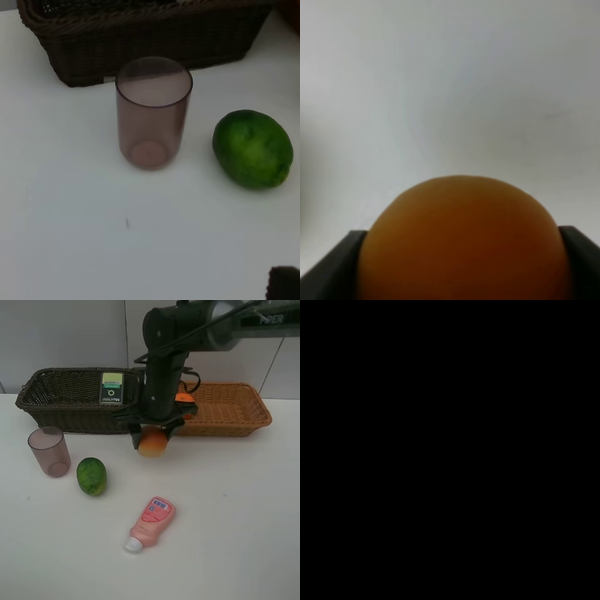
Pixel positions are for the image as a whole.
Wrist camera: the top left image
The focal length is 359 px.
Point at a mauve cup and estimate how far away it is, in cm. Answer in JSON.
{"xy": [152, 114], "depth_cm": 32.6}
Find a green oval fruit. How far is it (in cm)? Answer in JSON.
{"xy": [252, 148], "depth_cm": 35.1}
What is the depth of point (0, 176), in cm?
41.0
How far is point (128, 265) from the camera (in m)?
0.341
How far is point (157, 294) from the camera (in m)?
0.325
